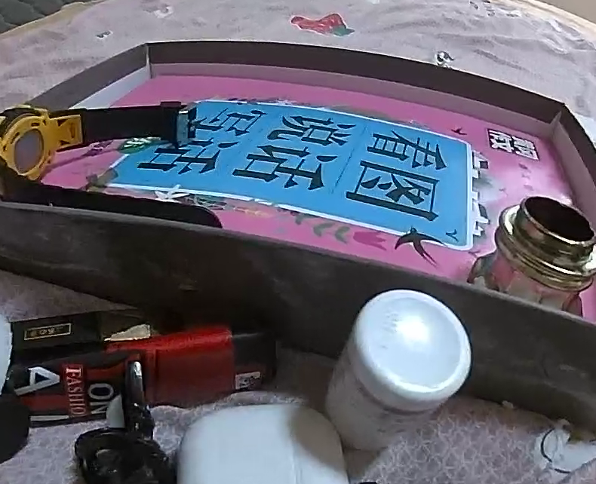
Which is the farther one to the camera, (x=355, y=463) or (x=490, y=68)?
(x=490, y=68)

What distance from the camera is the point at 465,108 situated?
0.289m

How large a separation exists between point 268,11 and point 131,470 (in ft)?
1.832

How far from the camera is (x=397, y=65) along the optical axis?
29.3 centimetres

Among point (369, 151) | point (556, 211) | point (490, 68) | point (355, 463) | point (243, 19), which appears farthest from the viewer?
point (243, 19)

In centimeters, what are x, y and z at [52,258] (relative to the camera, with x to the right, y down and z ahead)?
(-8.5, 0.1, 14.7)

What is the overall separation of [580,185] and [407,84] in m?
0.132

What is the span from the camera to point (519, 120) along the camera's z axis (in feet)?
0.919

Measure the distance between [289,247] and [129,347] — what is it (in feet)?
0.180

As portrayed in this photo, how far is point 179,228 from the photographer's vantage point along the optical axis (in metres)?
0.121

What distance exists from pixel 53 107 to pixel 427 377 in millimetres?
267

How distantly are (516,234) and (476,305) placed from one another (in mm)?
38

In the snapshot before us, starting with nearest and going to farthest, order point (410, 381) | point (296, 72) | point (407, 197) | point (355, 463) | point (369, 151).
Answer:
point (410, 381) → point (355, 463) → point (407, 197) → point (369, 151) → point (296, 72)

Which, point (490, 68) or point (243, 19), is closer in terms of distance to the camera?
point (490, 68)

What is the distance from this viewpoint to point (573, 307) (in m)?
0.128

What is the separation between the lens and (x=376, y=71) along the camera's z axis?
0.299 metres

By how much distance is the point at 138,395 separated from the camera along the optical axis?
11.3 centimetres

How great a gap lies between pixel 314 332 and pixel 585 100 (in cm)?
44.6

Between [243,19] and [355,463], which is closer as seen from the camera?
[355,463]

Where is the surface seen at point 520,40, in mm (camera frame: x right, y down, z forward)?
(284, -284, 519)

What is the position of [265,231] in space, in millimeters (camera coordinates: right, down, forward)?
(-12, -4, 171)

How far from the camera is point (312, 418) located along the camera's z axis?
0.368 feet

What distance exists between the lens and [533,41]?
1.741ft
